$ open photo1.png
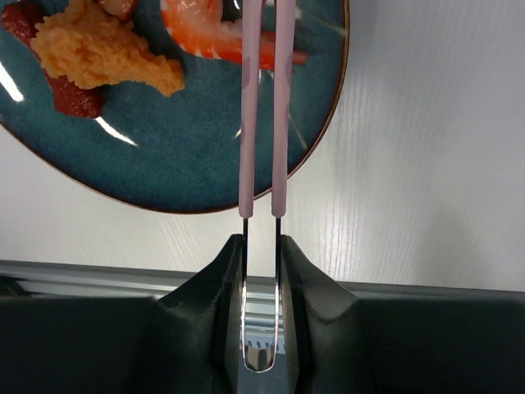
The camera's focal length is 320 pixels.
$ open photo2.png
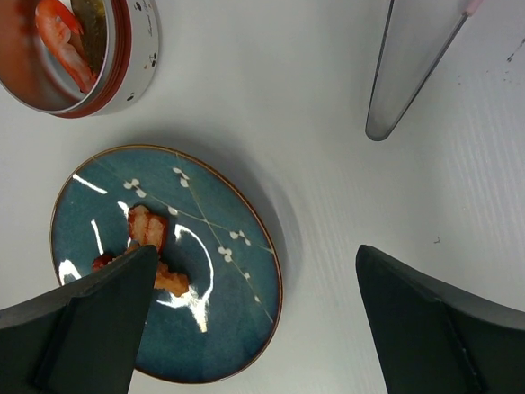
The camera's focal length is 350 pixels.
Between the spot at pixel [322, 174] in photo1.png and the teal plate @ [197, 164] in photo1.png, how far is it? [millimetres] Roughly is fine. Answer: Roughly 84 mm.
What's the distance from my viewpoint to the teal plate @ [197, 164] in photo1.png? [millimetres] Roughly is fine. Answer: Roughly 212 mm.
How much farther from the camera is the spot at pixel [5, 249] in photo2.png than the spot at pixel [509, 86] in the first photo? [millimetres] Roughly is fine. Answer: 208 mm.
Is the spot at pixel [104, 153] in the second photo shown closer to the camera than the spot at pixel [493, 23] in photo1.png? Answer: No.
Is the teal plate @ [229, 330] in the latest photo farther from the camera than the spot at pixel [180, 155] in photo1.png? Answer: Yes.
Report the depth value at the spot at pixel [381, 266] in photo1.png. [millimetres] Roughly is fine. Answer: Roughly 271 mm.
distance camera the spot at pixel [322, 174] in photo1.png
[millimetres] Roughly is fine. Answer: Roughly 220 mm.
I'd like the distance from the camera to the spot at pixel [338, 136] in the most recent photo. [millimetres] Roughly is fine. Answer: Roughly 249 mm.
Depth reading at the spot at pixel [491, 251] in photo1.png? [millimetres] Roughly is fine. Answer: Roughly 240 mm.
